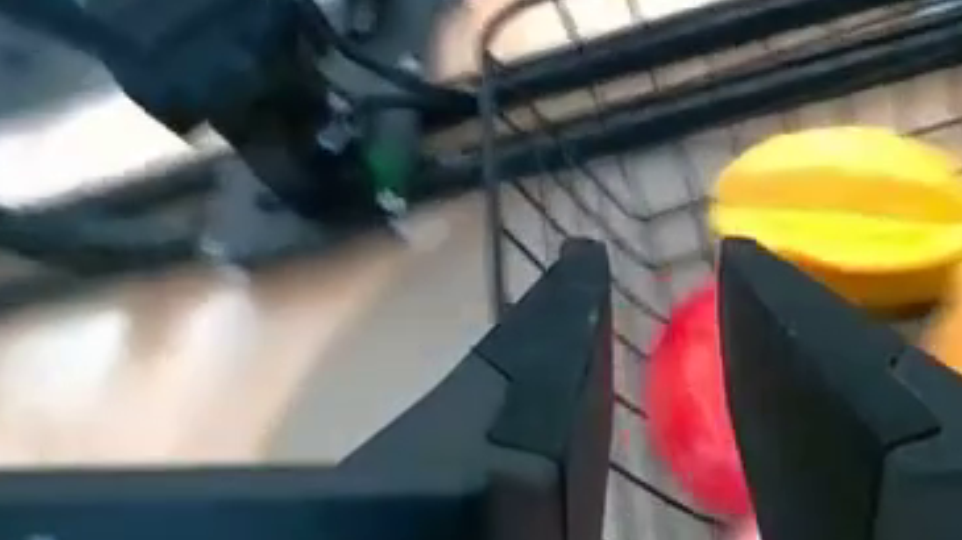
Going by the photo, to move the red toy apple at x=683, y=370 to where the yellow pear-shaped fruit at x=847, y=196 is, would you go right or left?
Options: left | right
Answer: right
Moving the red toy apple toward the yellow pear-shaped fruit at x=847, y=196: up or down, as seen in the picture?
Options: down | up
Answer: up
